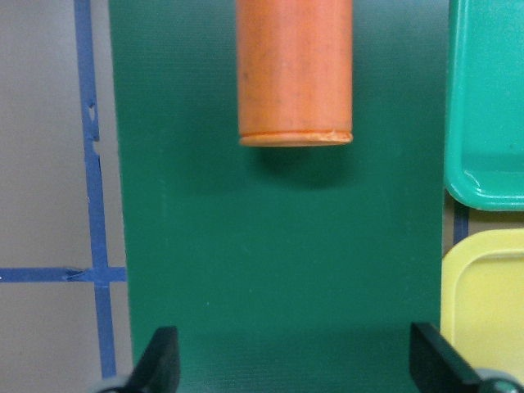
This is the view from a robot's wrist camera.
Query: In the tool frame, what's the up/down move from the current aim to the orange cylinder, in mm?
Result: 114 mm up in the wrist view.
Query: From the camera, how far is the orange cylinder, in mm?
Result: Estimated at 135 mm.
